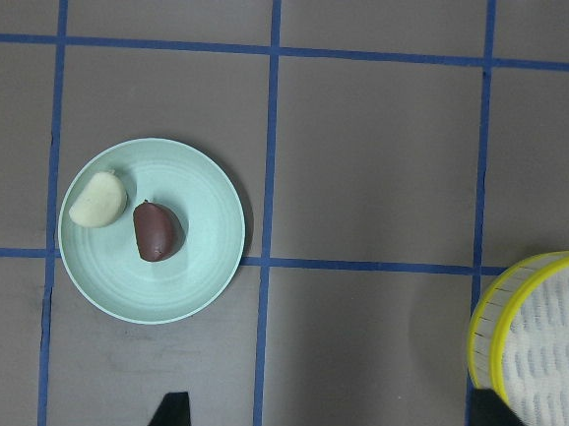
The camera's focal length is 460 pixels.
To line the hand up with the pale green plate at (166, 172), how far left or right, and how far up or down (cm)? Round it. left by 15cm, up by 9cm
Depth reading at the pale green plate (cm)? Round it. about 52cm
